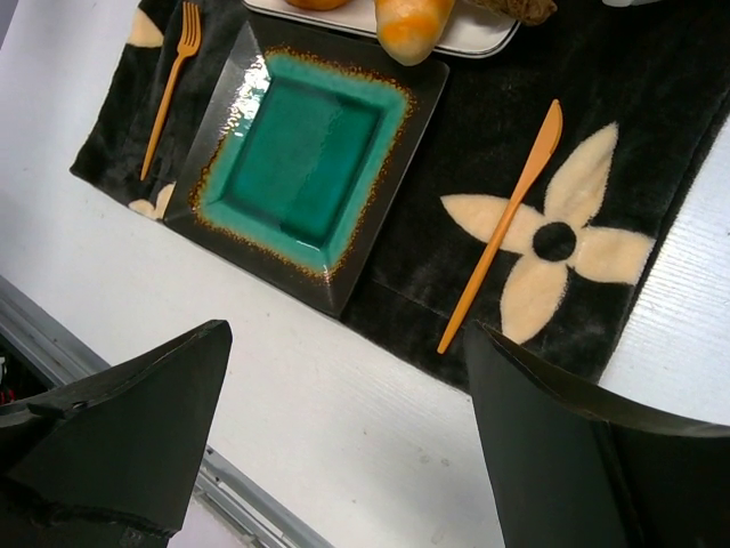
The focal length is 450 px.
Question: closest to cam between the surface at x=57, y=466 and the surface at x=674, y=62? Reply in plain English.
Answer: The surface at x=57, y=466 is in front.

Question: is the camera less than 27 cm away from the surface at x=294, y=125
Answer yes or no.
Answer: no

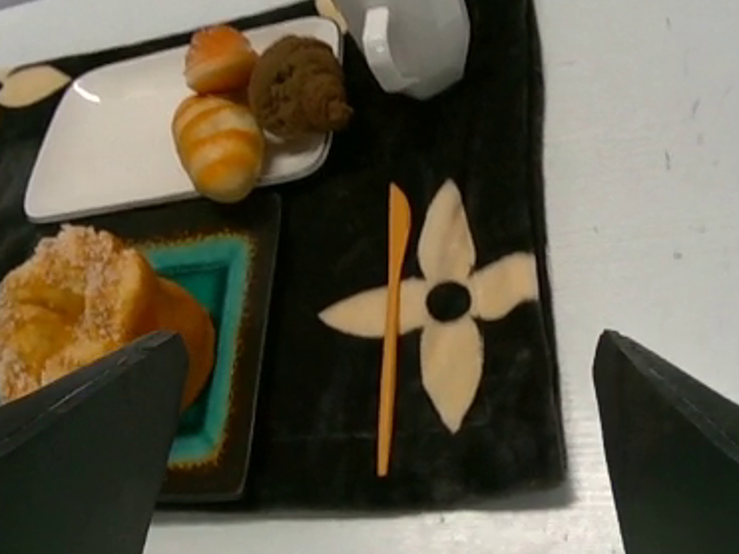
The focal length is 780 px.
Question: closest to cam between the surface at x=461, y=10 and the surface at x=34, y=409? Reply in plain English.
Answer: The surface at x=34, y=409 is in front.

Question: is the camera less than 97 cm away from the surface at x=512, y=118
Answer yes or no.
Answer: yes

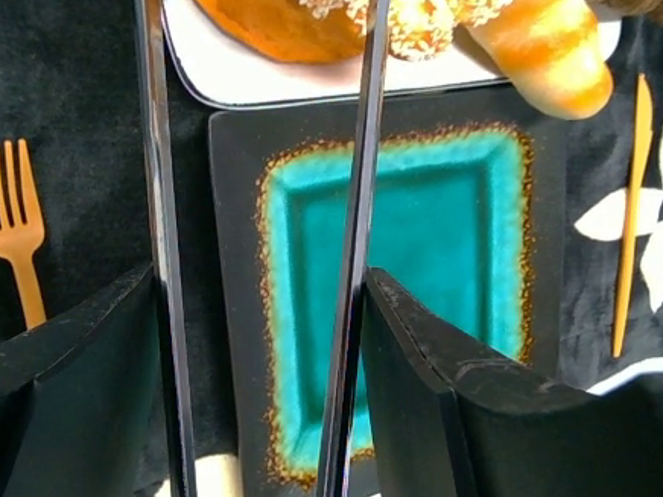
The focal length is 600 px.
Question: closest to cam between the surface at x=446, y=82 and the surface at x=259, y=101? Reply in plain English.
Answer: The surface at x=259, y=101 is in front.

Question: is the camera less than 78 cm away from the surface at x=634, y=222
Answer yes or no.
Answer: yes

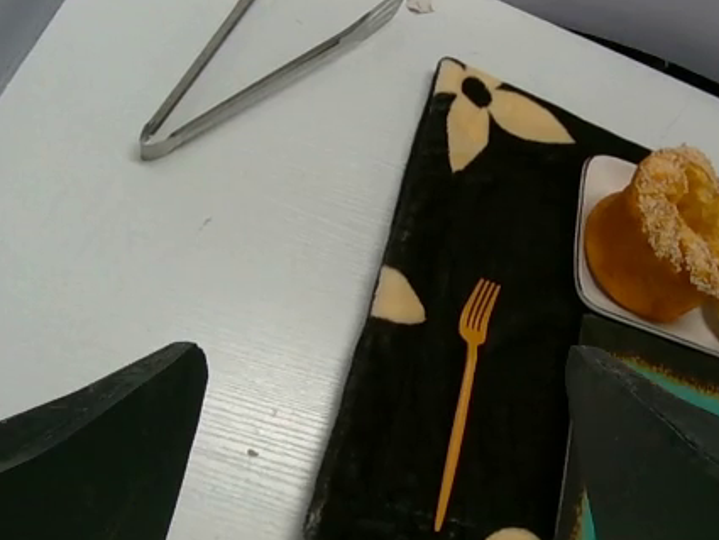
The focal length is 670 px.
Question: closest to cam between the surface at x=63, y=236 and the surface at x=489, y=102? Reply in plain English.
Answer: The surface at x=63, y=236 is in front.

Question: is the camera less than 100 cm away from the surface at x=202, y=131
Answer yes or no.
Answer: yes

